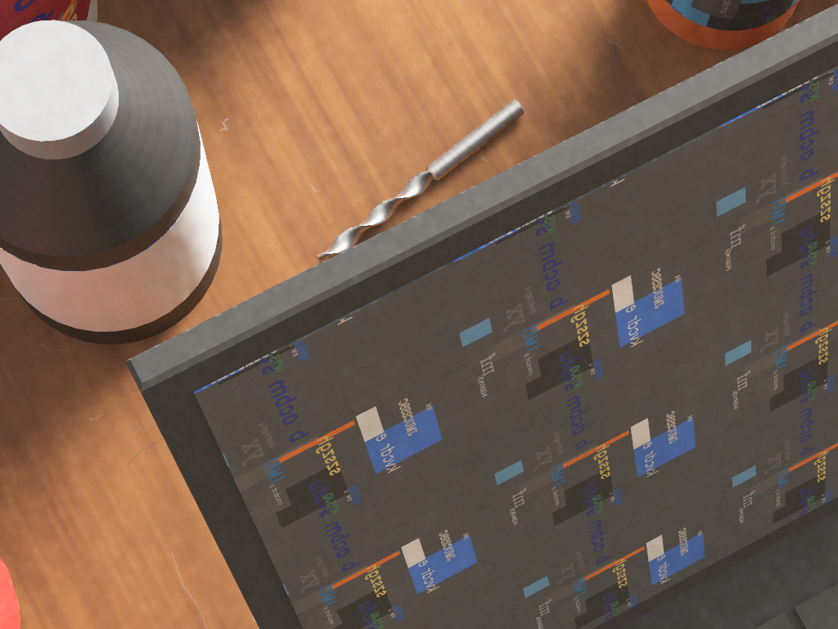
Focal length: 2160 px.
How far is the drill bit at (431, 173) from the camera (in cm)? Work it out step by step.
Actual span ≈ 7.5 cm
Endpoints: (319, 261), (520, 105)
Span in the image = √((520 − 319)² + (261 − 105)²) = 254 px
Depth = focal length × actual span / span in the image = 2160 × 7.5 / 254 = 63.8 cm
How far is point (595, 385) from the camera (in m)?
0.482
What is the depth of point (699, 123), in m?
0.426
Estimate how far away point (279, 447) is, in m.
0.442
